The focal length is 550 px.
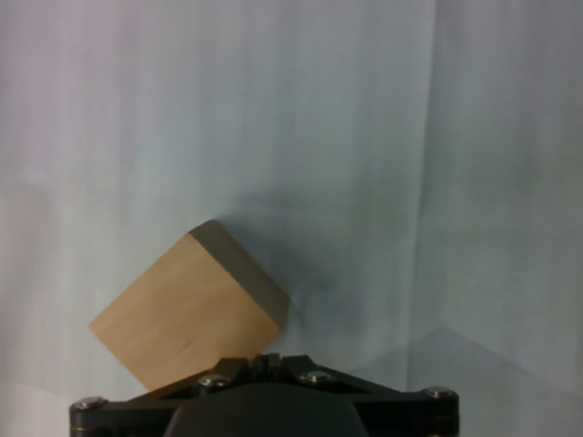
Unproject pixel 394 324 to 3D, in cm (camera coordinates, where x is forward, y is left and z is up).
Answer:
(28.9, -5.4, -5.5)

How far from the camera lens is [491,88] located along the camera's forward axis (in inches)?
10.93

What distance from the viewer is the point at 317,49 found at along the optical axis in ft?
0.905

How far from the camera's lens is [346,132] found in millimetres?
280

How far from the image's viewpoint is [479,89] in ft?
0.911

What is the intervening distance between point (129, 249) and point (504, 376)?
0.679 ft

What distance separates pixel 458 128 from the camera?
0.917 feet

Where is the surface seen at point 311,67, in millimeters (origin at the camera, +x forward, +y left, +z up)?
(277, -10, 76)

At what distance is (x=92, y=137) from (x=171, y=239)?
0.066 meters

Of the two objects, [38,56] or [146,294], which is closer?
[146,294]

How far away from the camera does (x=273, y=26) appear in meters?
0.275

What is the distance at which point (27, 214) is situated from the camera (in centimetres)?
28.3

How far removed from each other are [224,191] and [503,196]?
0.467ft

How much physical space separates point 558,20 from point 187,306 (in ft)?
0.740

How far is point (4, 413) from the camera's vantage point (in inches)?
11.57

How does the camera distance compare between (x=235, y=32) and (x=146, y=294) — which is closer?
(x=146, y=294)

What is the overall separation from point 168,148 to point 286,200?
6.6 centimetres

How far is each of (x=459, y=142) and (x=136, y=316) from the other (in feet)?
0.585

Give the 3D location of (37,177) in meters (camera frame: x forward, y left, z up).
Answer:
(0.282, 0.132, 0.021)

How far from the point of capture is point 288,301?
25.5 cm

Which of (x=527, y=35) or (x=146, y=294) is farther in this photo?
(x=527, y=35)
